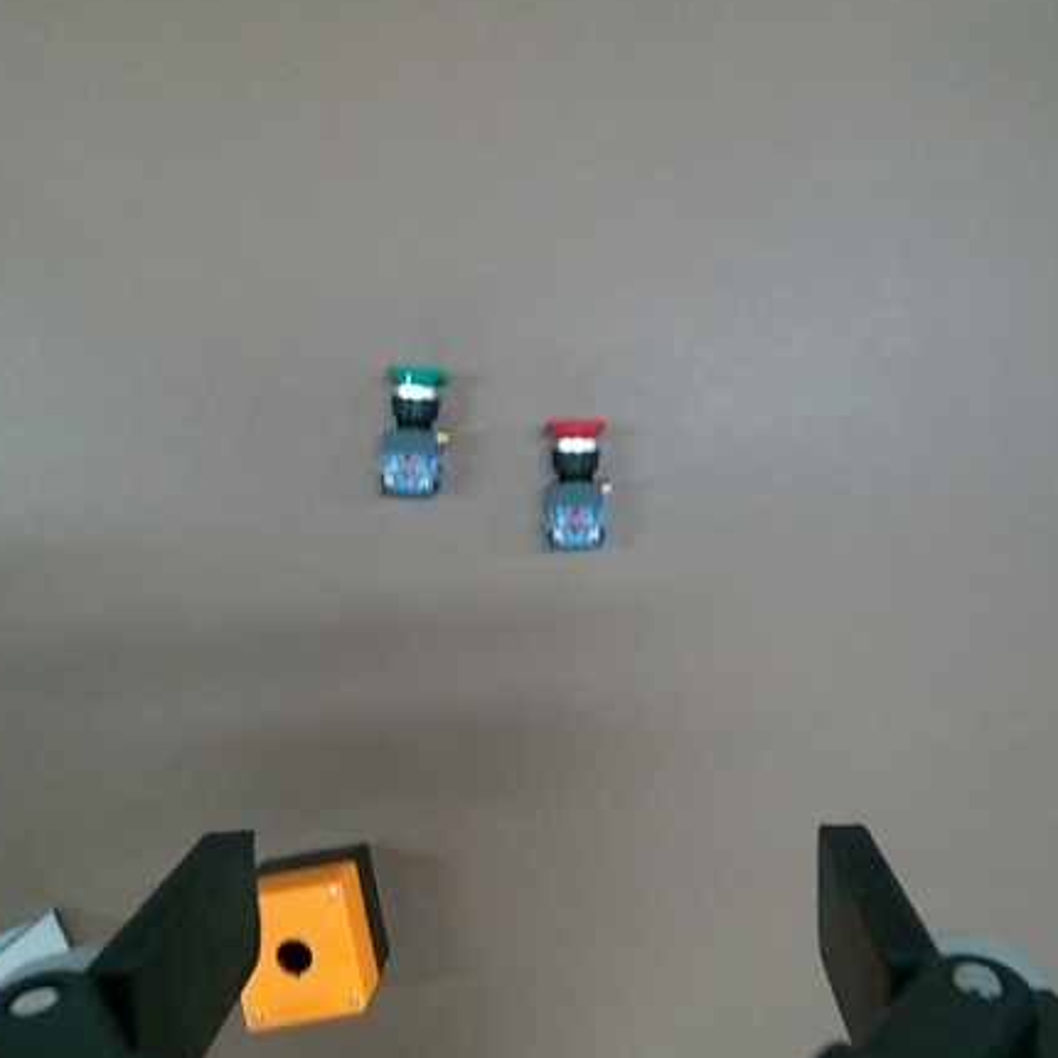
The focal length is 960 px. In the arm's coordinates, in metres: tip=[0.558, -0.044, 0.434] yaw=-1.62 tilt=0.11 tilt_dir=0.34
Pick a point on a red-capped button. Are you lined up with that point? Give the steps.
Red-capped button: at (576, 483)
Where the gripper would land: (607, 580)
Error right in the picture ≈ -0.017 m
Error up in the picture ≈ 0.062 m
Picture right, in the arm's axes = (cos(yaw), sin(yaw)) = (cos(-1.62), sin(-1.62)) = (-0.049, -0.999)
Picture up, in the arm's axes = (-sin(yaw), cos(yaw)) = (0.999, -0.049)
Move = error right * picture right + error up * picture up = -0.017 * (-0.049, -0.999) + 0.062 * (0.999, -0.049) = (0.063, 0.014) m
New position = tip + move = (0.558, -0.044) + (0.063, 0.014) = (0.621, -0.030) m
Distance to move = sqrt(0.063^2 + 0.014^2) = 0.065 m
Lined up (within 0.02 m)? 0.065 >= 0.02, so no
